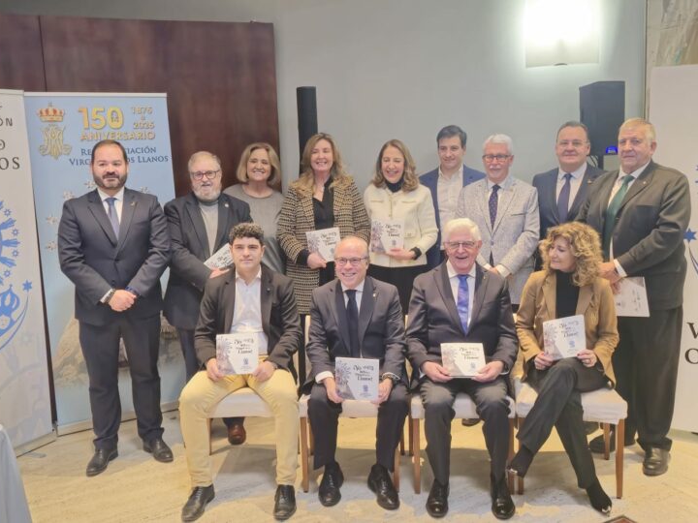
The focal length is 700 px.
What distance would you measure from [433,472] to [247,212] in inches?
70.1

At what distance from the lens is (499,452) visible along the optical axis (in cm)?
308

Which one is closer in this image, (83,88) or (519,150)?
(83,88)

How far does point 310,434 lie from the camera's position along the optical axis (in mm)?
3581

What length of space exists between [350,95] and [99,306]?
2502 millimetres

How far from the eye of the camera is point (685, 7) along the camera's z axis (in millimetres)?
4084

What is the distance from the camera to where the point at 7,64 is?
382cm

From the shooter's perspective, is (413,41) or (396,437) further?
(413,41)

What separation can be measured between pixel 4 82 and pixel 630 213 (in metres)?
3.36

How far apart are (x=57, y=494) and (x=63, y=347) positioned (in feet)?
3.34

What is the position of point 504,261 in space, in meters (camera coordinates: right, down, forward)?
(0.85, 0.00, 3.80)

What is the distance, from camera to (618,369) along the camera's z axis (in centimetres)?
357

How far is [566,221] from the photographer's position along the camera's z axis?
3778 mm

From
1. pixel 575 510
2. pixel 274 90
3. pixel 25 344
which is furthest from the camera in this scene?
pixel 274 90

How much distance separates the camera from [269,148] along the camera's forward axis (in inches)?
164

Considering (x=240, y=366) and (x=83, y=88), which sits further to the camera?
(x=83, y=88)

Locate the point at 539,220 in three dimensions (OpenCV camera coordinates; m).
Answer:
(1.06, -0.23, 3.87)

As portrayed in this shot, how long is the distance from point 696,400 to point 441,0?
3.10 metres

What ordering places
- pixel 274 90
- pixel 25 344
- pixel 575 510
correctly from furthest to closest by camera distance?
pixel 274 90, pixel 25 344, pixel 575 510

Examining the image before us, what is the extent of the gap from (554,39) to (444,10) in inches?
33.9

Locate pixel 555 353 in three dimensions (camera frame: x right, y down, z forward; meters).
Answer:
(0.93, 0.42, 3.14)

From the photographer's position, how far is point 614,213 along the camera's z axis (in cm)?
344

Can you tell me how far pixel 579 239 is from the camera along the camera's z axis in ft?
10.3
